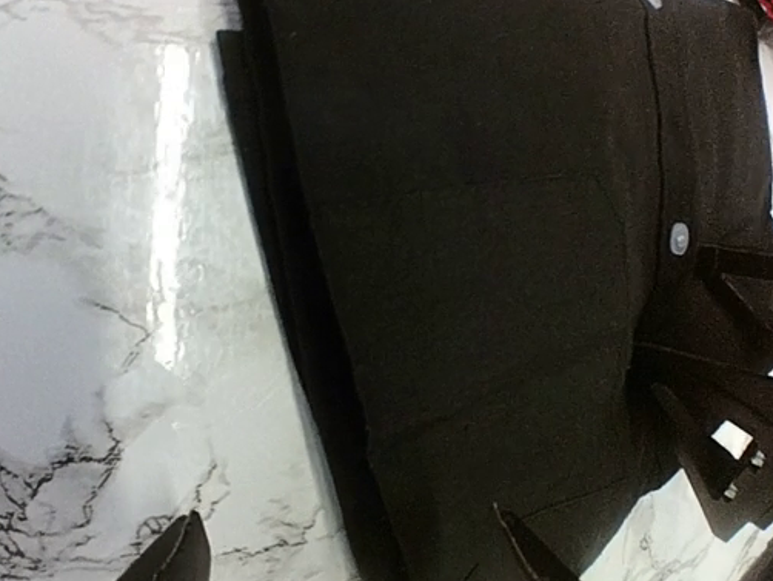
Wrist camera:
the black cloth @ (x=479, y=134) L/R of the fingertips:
right
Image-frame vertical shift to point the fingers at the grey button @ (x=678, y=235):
up
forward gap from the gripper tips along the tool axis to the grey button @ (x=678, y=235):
108 mm
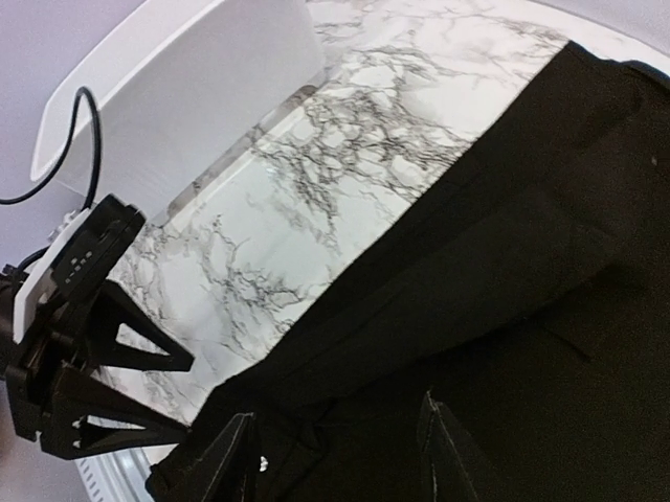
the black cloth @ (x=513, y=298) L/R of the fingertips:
right
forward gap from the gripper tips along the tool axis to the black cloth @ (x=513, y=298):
76 mm
